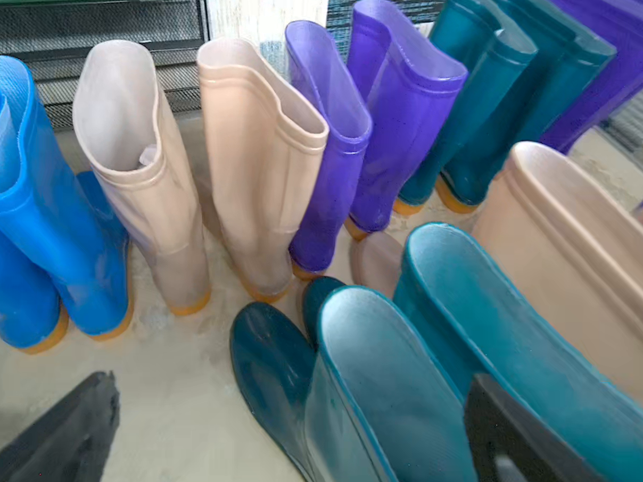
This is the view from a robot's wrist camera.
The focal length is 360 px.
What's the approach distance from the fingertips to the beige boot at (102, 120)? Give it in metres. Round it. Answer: 0.20 metres
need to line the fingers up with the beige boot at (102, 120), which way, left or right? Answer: Left
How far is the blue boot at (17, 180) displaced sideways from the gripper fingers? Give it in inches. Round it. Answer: Left 7 inches
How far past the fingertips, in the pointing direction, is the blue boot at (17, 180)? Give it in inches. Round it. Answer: 5 inches
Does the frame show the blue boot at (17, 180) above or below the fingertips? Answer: Above
